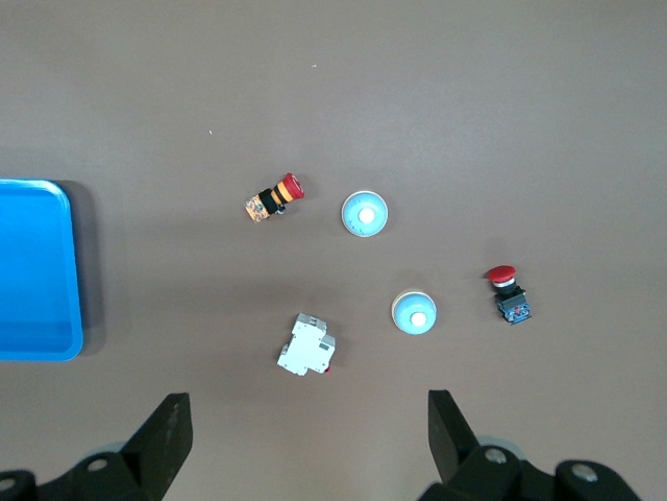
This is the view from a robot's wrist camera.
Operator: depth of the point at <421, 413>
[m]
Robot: The camera is 0.620 m from the point at <421, 413>.
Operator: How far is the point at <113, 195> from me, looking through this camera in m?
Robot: Somewhere near 0.571 m.
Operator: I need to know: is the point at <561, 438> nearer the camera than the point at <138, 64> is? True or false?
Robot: false
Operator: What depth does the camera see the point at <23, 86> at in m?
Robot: Somewhere near 0.547 m.
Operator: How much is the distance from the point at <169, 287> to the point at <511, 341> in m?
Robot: Roughly 0.512 m.
